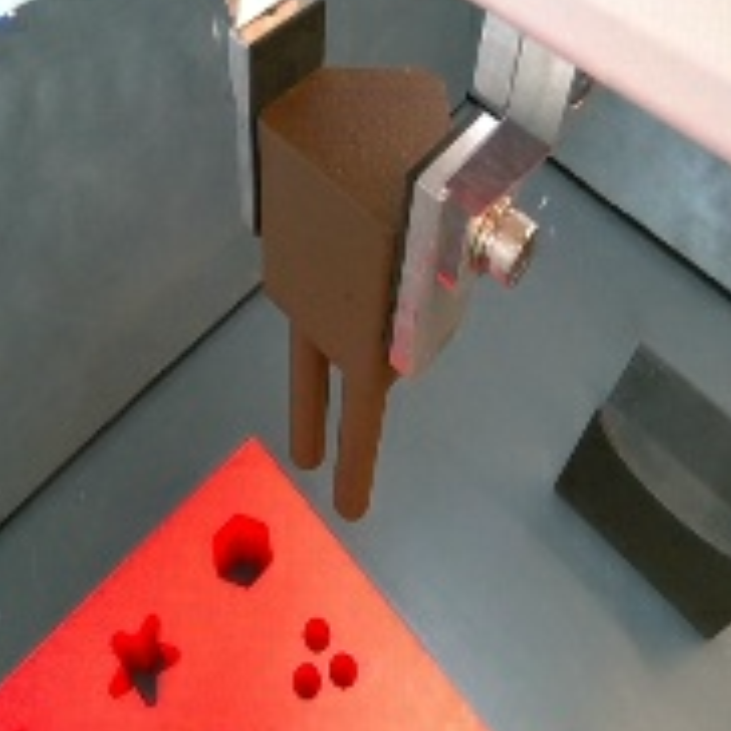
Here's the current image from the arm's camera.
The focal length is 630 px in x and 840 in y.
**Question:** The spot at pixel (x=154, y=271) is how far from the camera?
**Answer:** 0.452 m

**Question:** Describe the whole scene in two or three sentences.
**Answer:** A metal gripper holds a brown block with prongs pointing downward above a grey surface. At the lower left is a red board with differently shaped holes, including a star and a cluster of three round ones. A dark block with a curved cut-out sits at the right, and grey panels stand in the background.

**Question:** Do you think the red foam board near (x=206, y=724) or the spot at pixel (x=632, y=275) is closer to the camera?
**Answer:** the red foam board near (x=206, y=724)

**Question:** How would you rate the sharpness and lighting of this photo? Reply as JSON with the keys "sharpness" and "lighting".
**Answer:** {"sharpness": "slightly soft, low resolution", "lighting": "bright enough to see the main objects clearly"}

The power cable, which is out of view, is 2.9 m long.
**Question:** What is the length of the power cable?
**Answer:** The power cable is 2.9 m long.

